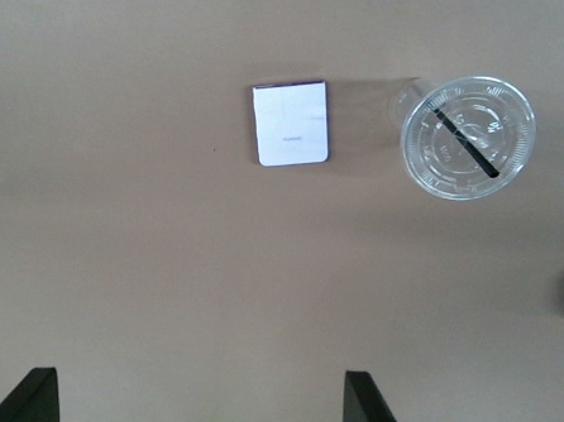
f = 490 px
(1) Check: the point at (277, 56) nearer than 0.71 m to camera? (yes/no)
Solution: Yes
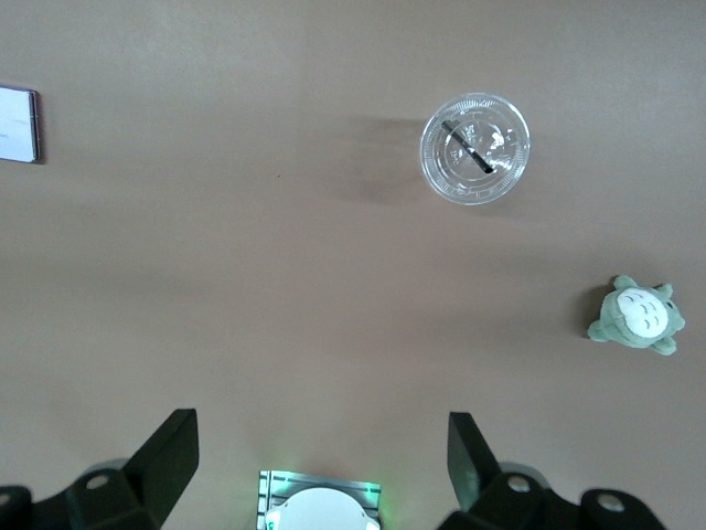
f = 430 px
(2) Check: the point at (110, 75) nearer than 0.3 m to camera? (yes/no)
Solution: No
